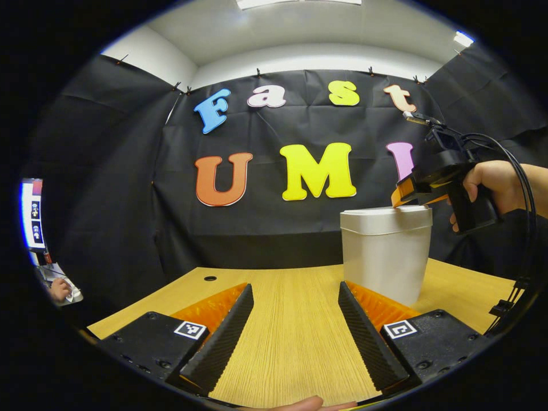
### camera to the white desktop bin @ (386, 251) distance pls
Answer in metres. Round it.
Close to 0.28m.

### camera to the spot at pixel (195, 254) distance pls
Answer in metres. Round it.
Close to 0.78m.

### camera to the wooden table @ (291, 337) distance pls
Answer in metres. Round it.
Close to 0.27m.

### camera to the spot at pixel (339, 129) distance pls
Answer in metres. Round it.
Close to 0.80m.

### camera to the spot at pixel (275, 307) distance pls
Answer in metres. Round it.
Close to 0.40m.

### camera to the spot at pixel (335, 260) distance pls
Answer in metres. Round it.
Close to 0.73m.

